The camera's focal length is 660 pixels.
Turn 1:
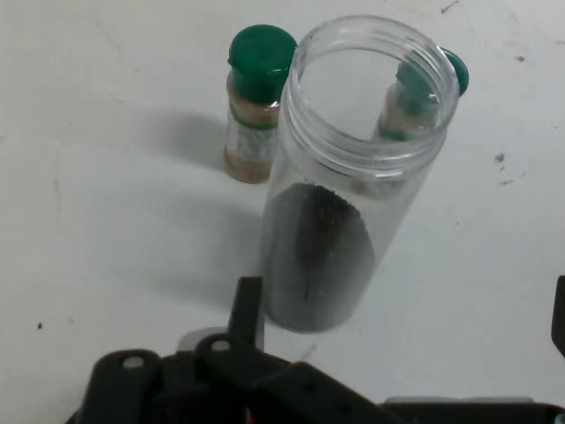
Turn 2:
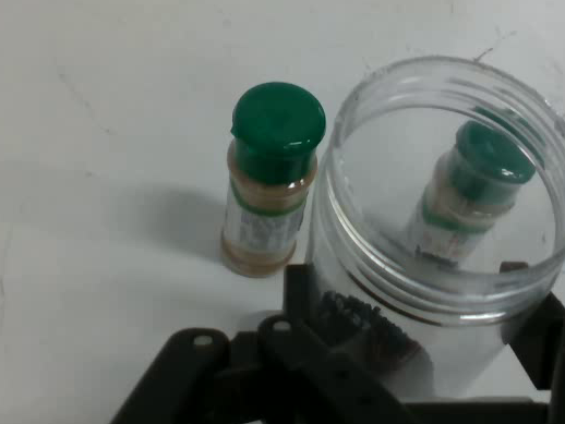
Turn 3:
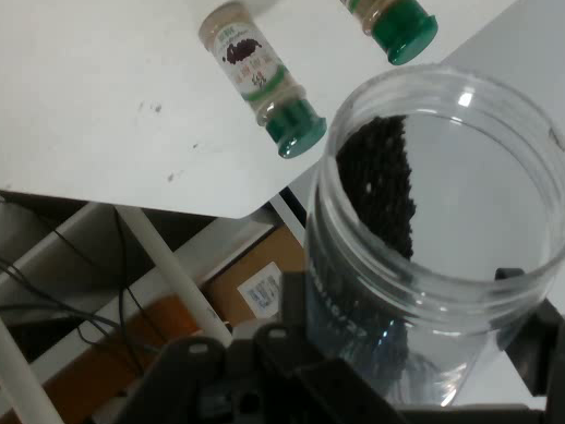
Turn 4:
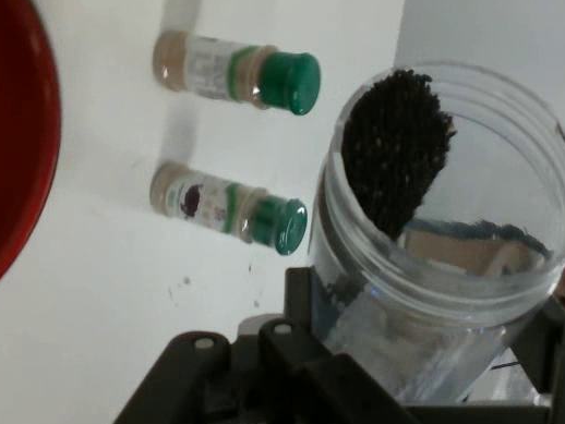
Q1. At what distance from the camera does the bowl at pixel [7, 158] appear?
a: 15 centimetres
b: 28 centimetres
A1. b

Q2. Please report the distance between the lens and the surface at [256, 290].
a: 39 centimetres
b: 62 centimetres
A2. b

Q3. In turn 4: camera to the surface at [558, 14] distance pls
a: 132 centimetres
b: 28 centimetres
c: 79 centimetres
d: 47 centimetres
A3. c

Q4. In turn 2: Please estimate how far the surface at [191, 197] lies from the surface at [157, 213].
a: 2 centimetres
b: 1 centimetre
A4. a

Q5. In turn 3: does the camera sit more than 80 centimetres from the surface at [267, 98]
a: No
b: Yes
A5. a

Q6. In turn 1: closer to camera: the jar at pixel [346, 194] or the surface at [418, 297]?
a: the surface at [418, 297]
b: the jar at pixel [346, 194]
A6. b

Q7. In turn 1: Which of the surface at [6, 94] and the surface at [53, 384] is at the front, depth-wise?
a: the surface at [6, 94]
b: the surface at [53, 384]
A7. b

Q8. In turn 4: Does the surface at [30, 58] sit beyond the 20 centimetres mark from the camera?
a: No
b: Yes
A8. b

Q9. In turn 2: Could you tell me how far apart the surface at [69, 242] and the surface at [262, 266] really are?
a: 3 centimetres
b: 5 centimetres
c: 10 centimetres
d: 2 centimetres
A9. c

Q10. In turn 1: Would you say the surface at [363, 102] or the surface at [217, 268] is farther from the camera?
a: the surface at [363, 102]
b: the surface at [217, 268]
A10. b

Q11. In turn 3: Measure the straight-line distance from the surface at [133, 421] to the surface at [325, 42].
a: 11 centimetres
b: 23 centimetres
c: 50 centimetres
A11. c

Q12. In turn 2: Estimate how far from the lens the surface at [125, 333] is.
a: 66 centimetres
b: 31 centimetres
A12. b

